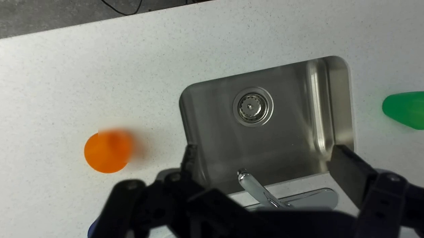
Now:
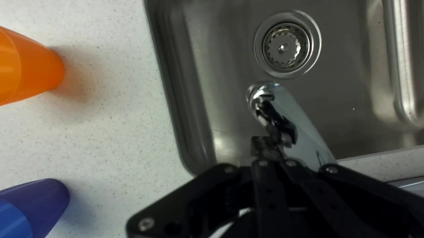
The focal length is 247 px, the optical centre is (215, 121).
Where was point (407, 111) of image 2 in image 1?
[320, 146]
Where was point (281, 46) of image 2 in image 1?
[249, 106]
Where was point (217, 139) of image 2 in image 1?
[210, 166]
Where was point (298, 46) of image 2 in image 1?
[260, 106]
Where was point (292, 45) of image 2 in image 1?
[256, 105]
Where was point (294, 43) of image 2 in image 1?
[257, 103]
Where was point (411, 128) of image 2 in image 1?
[323, 157]
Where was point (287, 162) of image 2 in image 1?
on the gripper
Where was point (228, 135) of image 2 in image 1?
[217, 162]
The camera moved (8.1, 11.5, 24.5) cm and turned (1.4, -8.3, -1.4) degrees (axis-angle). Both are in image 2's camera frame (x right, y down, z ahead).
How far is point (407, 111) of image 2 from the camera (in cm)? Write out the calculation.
Match in image 1: (320, 146)
Lens distortion: small
Corrected for the turn = (320, 146) rotated by (-1.4, 8.3, 1.4) degrees = (365, 158)
Shift in y = 158 - 111 = 47 px
Pixels from centre = 158 - 121 = 37 px
Depth = (focal length * move down - pixels from centre * move ahead) / shift = (247 * 11.5 - 37 * 24.5) / 47 = (2840.5 - 906.5) / 47 = 1934 / 47 = 41.1 cm
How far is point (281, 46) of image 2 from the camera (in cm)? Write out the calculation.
Match in image 1: (249, 106)
Lens distortion: small
Corrected for the turn = (249, 106) rotated by (-1.4, 8.3, 1.4) degrees = (287, 113)
Shift in y = 113 - 46 = 67 px
Pixels from centre = 113 - 121 = -8 px
Depth = (focal length * move down - pixels from centre * move ahead) / shift = (247 * 11.5 - (-8) * 24.5) / 67 = (2840.5 - (-196)) / 67 = 3036.5 / 67 = 45.3 cm
